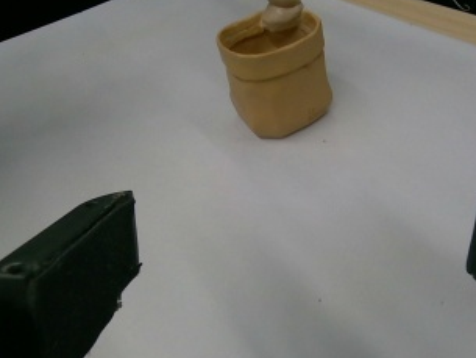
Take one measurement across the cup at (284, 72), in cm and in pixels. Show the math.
Physical span ≈ 7.2 cm
Edge pixels: (228, 82), (323, 66)
Apparent span = √((323 - 228)² + (82 - 66)²) = 96 px
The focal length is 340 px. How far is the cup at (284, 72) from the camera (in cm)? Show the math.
Depth = focal length × physical span / apparent span = 340 × 7.2 / 96 = 25.5 cm
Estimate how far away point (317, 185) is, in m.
0.245
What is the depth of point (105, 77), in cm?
38.4
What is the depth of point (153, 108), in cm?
33.3
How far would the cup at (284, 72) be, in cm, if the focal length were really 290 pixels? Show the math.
Depth = focal length × physical span / apparent span = 290 × 7.2 / 96 = 21.8 cm
